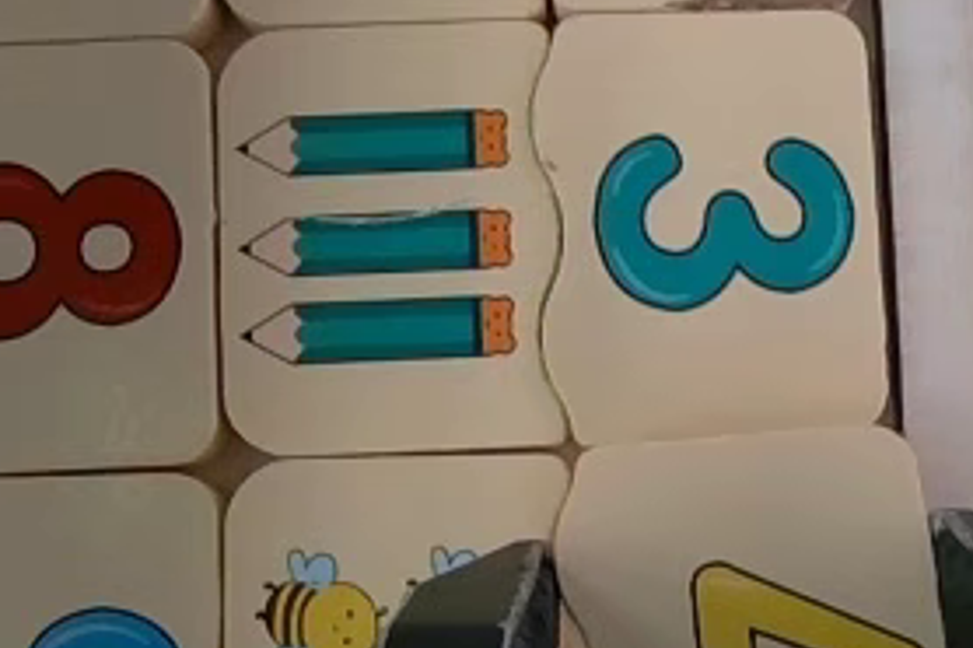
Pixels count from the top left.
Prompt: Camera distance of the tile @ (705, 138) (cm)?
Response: 11.4

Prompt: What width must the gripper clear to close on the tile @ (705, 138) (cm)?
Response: 2.6

